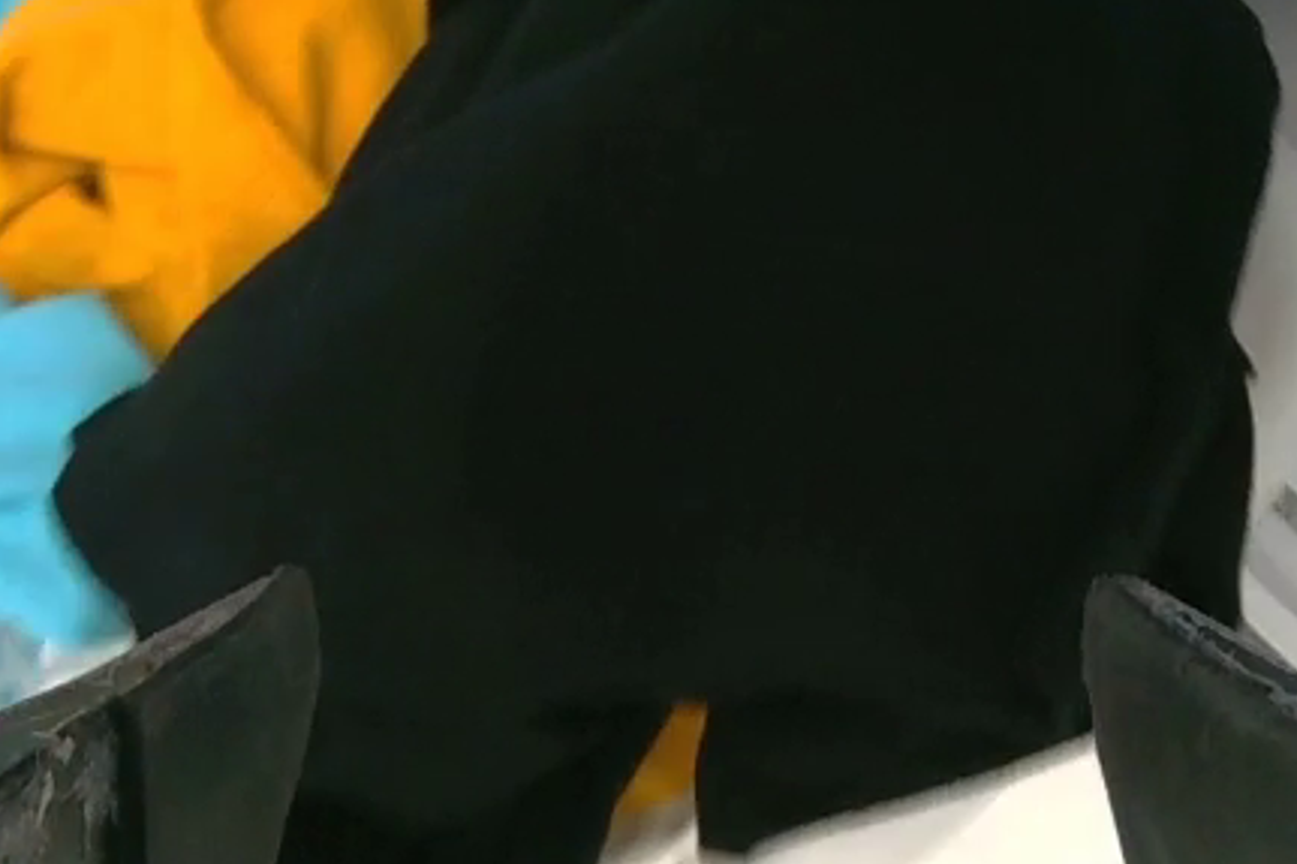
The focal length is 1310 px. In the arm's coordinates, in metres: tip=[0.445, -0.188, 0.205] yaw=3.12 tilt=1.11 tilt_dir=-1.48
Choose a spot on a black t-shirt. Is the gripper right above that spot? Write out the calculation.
Black t-shirt: at (780, 236)
Going straight down, the gripper lands at: (764, 631)
Error right in the picture ~ 0.005 m
Error up in the picture ~ 0.052 m
Picture right, in the arm's axes = (cos(yaw), sin(yaw)) = (cos(3.12), sin(3.12)) = (-1.000, 0.022)
Picture up, in the arm's axes = (-sin(yaw), cos(yaw)) = (-0.022, -1.000)
Move = error right * picture right + error up * picture up = 0.005 * (-1.000, 0.022) + 0.052 * (-0.022, -1.000) = (-0.006, -0.052) m
Goal = tip + move = (0.445, -0.188) + (-0.006, -0.052) = (0.439, -0.240) m
Distance to move = sqrt((-0.006)**2 + (-0.052)**2) = 0.052 m
Lined up (within 0.02 m)? 0.052 >= 0.02, so no
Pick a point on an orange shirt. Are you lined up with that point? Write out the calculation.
Orange shirt: at (182, 146)
Going straight down, the gripper lands at: (764, 631)
Error right in the picture ~ -0.121 m
Error up in the picture ~ 0.096 m
Picture right, in the arm's axes = (cos(yaw), sin(yaw)) = (cos(3.12), sin(3.12)) = (-1.000, 0.022)
Picture up, in the arm's axes = (-sin(yaw), cos(yaw)) = (-0.022, -1.000)
Move = error right * picture right + error up * picture up = -0.121 * (-1.000, 0.022) + 0.096 * (-0.022, -1.000) = (0.119, -0.099) m
Goal = tip + move = (0.445, -0.188) + (0.119, -0.099) = (0.564, -0.287) m
Distance to move = sqrt(0.119**2 + (-0.099)**2) = 0.155 m
Lined up (within 0.02 m)? 0.155 >= 0.02, so no
